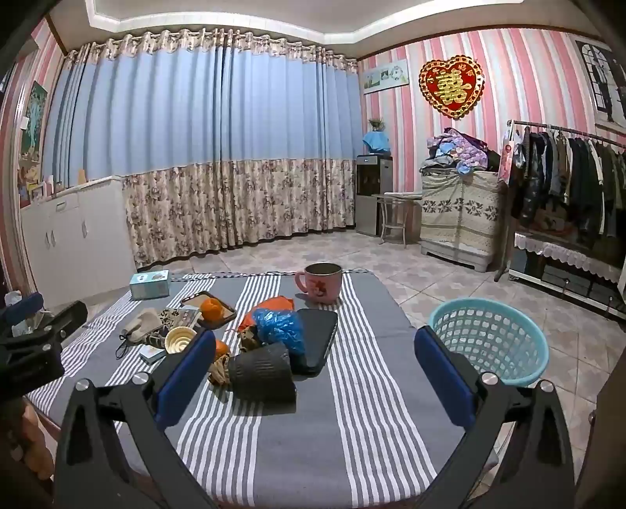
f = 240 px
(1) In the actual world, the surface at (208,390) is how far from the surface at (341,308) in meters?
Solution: ~0.30 m
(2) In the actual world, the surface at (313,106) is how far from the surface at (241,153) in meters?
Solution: ~1.11 m
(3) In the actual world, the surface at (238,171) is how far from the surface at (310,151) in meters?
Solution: ~0.93 m
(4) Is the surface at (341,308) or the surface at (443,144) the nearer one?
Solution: the surface at (341,308)
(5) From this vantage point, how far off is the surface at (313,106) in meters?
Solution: ~2.56 m
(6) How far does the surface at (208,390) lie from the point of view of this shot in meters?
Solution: ~0.27 m
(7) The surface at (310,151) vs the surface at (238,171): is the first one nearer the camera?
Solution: no
